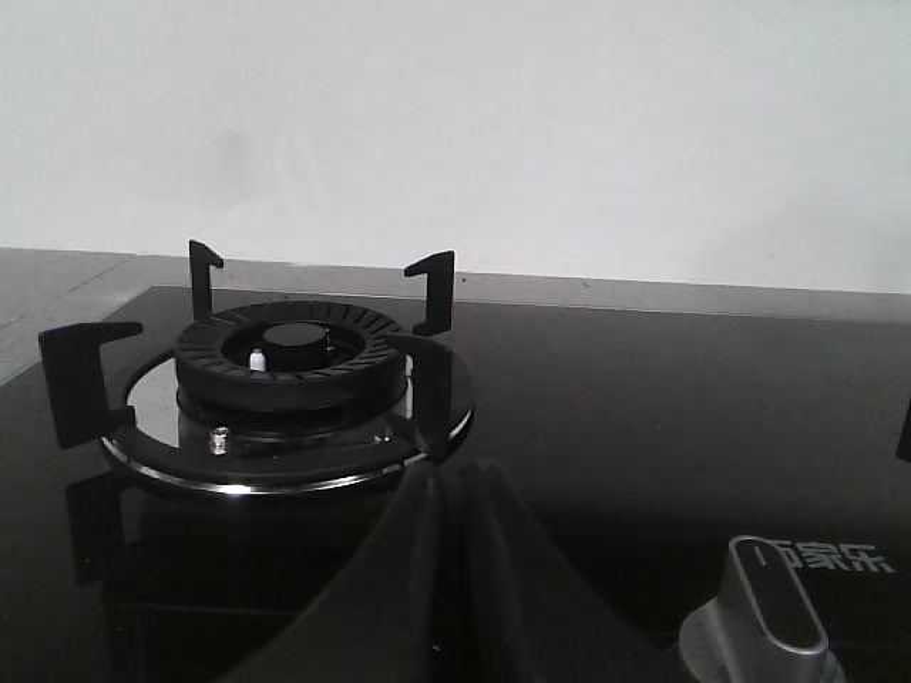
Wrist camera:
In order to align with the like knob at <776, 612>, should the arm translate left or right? right
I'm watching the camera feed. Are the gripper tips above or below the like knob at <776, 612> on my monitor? above
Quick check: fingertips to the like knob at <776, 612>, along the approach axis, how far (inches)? 1.5
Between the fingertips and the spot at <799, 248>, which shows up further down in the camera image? the fingertips
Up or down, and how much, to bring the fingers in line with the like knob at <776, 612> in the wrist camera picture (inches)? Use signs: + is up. -2.2
